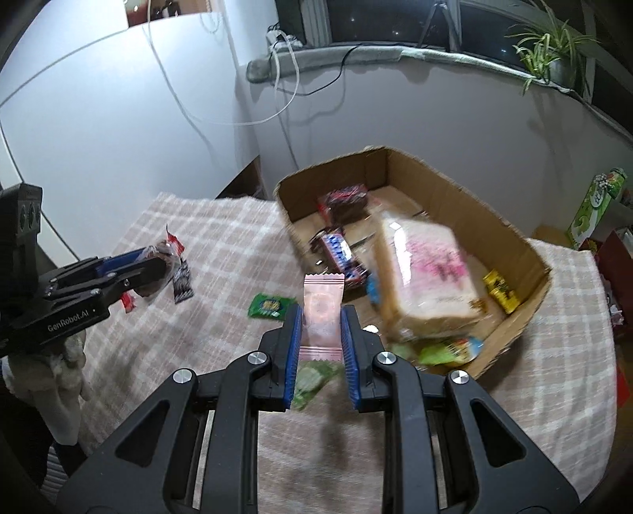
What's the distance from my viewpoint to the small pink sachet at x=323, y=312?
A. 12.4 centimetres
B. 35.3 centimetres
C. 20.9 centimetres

A

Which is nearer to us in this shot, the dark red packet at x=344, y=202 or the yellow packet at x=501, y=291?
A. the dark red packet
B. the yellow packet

B

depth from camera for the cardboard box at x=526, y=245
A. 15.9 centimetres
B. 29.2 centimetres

A

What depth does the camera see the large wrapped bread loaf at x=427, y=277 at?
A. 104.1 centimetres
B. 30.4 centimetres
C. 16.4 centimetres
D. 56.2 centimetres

C

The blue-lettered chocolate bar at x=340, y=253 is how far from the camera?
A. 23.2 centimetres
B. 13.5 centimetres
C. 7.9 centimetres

A

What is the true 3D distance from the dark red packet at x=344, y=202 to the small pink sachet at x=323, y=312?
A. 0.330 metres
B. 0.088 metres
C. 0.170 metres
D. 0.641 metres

C

